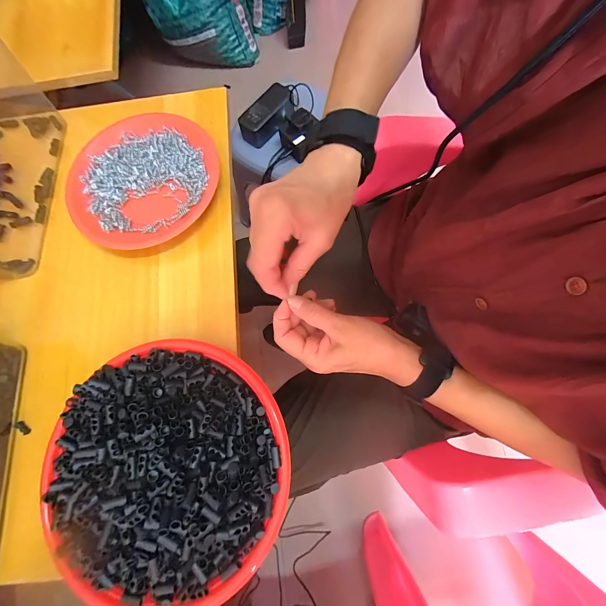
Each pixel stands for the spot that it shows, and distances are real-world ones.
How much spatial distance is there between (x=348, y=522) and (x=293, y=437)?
0.52 meters

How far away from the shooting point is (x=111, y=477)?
0.25 meters

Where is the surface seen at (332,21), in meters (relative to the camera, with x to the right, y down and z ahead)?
(0.138, -1.320, 1.318)

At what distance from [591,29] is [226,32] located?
124.9cm

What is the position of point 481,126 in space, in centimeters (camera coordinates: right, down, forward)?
(14.6, -14.4, 22.9)

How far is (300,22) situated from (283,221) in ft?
4.23

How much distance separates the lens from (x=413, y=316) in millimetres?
307

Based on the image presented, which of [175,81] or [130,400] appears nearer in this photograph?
[130,400]

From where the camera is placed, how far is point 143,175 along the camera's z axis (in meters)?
0.37

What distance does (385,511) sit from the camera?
70.2 cm

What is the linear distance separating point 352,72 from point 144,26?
114.1 cm

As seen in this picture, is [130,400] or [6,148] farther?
[6,148]

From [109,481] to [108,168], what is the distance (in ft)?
1.21

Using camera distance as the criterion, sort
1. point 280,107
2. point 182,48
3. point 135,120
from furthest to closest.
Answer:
point 182,48
point 280,107
point 135,120

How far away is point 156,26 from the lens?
947 mm

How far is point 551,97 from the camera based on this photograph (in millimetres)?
179

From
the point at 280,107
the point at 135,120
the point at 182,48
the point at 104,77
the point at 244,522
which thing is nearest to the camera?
the point at 244,522

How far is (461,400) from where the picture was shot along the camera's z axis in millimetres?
263

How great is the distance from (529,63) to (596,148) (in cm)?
7.1

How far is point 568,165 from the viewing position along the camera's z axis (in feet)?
0.60

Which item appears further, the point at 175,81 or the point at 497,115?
the point at 175,81

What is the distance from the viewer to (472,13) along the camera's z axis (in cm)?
21.3

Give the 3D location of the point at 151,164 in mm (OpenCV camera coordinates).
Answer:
(-202, -185, 374)
